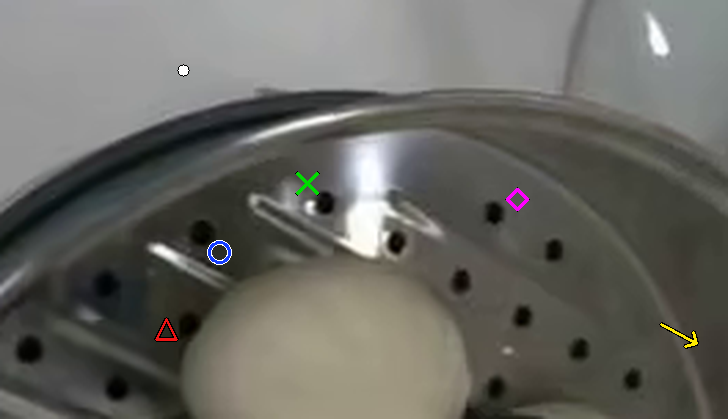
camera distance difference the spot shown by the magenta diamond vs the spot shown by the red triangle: 0.041m
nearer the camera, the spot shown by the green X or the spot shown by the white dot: the spot shown by the green X
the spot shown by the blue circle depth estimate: 0.239m
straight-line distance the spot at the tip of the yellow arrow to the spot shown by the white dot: 0.225m
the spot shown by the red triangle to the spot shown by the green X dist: 0.054m
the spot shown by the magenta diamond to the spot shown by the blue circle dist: 0.092m
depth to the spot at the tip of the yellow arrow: 0.301m
